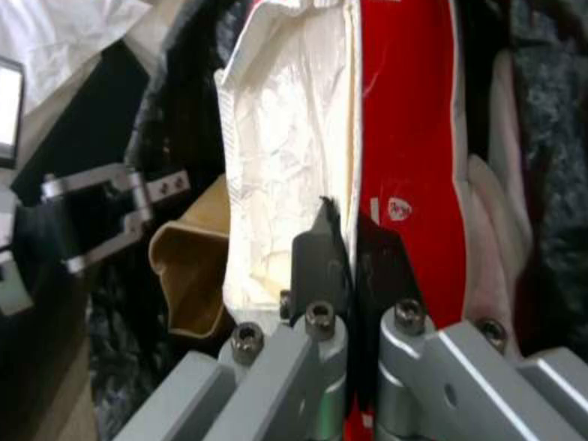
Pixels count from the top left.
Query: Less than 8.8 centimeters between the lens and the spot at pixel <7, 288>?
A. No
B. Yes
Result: A.
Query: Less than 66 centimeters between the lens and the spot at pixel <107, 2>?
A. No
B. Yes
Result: A.
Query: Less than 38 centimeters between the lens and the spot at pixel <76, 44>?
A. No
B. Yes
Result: A.
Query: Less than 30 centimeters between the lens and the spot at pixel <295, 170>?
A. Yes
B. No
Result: A.
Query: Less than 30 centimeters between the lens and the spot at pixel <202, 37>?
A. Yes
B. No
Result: A.
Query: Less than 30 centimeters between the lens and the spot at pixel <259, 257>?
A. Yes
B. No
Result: A.
